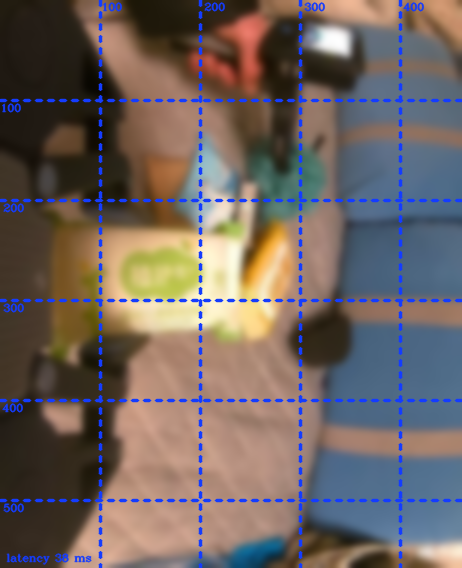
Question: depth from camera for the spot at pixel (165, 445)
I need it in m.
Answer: 0.313 m

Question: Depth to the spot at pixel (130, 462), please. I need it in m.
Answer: 0.281 m

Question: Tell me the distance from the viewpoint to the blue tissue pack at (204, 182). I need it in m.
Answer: 0.357 m

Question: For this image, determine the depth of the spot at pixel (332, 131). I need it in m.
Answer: 0.695 m

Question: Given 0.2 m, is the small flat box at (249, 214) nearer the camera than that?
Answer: No

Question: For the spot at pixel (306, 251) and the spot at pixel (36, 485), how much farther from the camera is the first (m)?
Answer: 0.509 m

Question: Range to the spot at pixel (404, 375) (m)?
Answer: 0.473 m

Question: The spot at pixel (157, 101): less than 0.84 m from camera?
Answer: Yes

